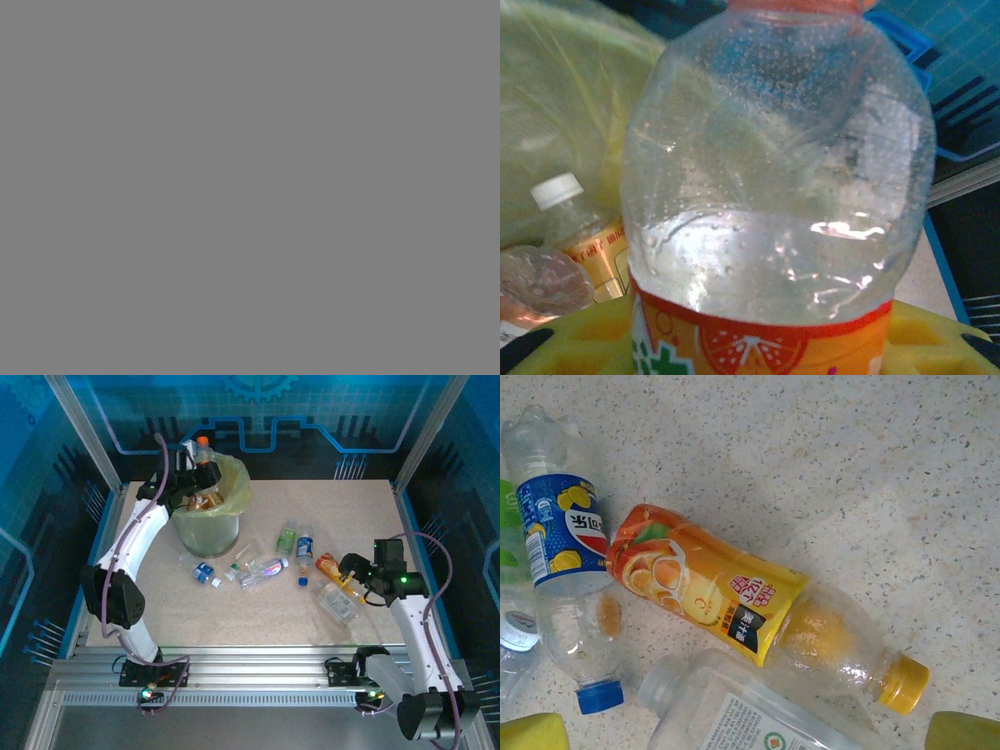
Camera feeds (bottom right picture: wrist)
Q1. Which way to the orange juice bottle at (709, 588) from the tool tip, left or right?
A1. left

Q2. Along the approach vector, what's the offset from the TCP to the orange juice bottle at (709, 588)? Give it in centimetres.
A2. 12.3

